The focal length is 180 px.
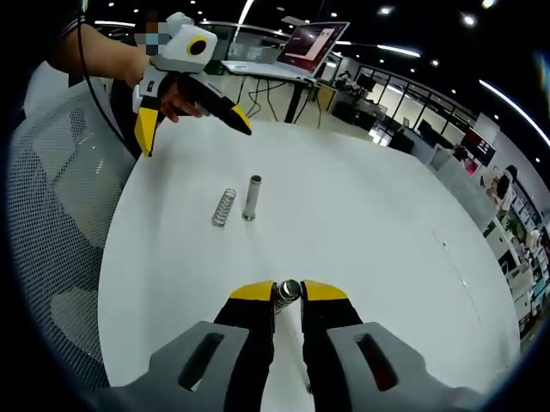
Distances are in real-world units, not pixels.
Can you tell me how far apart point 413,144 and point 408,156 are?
12.842 feet

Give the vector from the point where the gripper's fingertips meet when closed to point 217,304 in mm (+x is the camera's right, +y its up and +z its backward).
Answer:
(-60, -26, -9)

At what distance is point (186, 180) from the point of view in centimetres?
23.4

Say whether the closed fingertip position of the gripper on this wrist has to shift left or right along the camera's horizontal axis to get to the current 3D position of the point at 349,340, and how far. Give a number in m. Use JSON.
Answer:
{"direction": "right", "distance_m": 0.019}

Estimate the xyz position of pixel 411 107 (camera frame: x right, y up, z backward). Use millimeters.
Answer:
(3733, 2787, -3754)

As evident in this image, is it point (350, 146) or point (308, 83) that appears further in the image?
point (350, 146)

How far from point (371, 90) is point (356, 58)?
1672mm

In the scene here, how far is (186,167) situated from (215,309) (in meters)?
0.213

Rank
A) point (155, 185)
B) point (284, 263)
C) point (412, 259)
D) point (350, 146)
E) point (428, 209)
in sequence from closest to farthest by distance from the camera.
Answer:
1. point (284, 263)
2. point (155, 185)
3. point (412, 259)
4. point (428, 209)
5. point (350, 146)

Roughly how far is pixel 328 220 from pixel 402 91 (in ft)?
19.729

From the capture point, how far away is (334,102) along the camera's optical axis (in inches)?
166.38

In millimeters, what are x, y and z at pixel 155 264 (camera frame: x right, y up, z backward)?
(-123, -60, -139)

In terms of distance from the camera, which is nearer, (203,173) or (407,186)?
(203,173)

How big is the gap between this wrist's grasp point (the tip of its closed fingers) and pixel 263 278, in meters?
0.047

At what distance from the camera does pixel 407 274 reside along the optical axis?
0.209 m

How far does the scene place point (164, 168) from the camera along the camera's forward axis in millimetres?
238

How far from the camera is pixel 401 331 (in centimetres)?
14.0

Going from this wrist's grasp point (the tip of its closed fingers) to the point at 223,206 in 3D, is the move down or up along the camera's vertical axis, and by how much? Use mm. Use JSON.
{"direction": "up", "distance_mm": 58}

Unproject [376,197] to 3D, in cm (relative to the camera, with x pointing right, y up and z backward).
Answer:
(19.5, 1.2, -34.2)

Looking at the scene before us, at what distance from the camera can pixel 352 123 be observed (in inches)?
170.28

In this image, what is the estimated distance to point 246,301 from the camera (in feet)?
0.264

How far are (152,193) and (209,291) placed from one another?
15.3 centimetres

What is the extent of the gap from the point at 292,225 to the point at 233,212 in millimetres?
75

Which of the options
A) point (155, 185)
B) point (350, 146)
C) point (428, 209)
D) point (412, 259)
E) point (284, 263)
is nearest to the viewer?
point (284, 263)

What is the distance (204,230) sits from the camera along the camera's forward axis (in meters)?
0.186

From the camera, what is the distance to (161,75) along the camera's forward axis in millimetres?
134

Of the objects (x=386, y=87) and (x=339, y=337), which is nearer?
(x=339, y=337)
